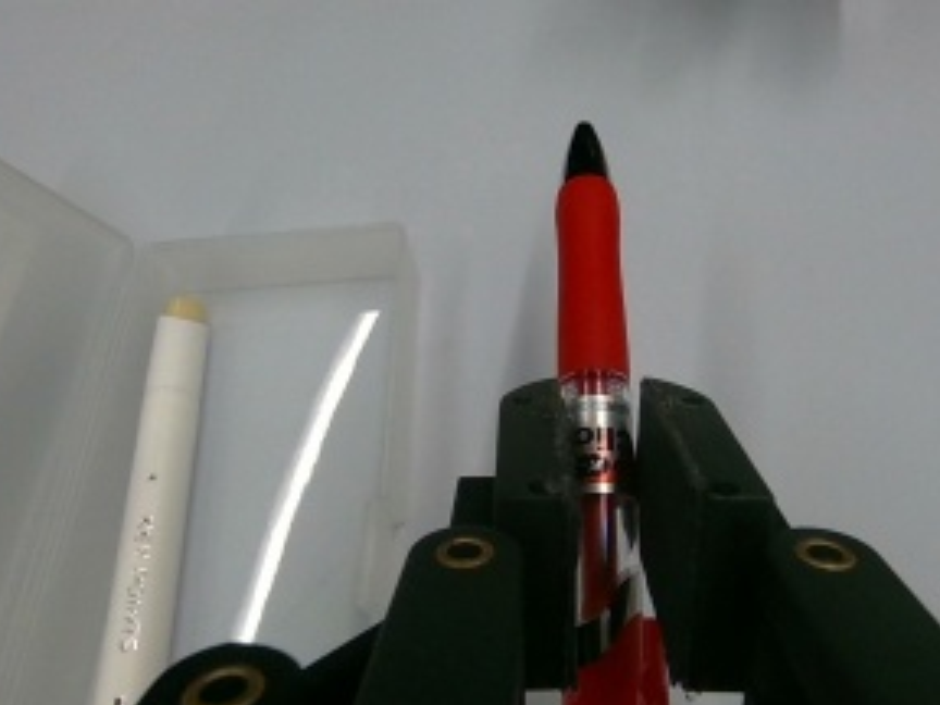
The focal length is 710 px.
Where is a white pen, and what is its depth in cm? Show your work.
Location: (158, 474)
Edges: (124, 527), (182, 536)
Span in the image = √((182 - 124)² + (536 - 527)²) = 59 px
Actual span ≈ 1.3 cm
Distance from the camera = focal length · actual span / span in the image = 710 · 1.3 / 59 = 15.6 cm
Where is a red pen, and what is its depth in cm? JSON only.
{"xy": [592, 295], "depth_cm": 9.7}
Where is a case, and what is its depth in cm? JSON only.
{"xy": [44, 409], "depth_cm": 16.3}
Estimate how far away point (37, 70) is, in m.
0.26
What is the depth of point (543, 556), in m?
0.07
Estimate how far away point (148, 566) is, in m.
0.15
